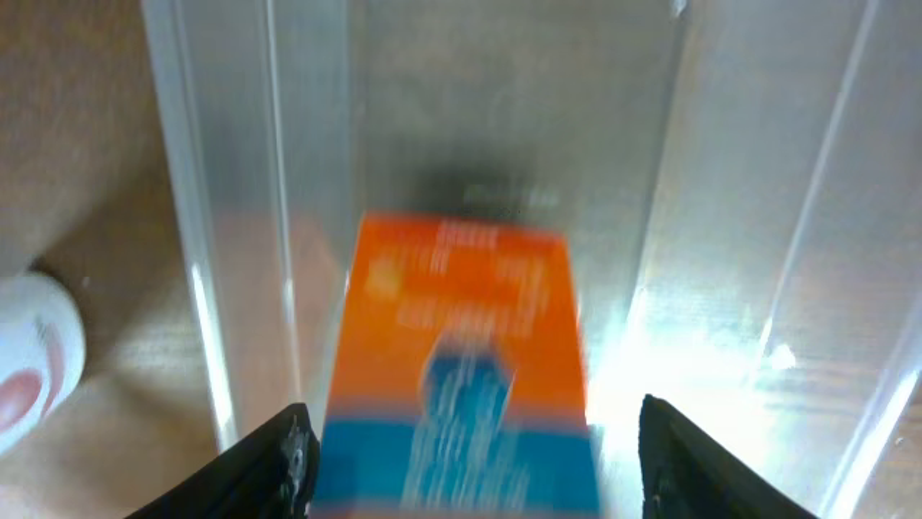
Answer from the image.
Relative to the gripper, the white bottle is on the left.
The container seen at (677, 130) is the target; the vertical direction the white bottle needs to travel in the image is up.
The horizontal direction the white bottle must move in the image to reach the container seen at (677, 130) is right.
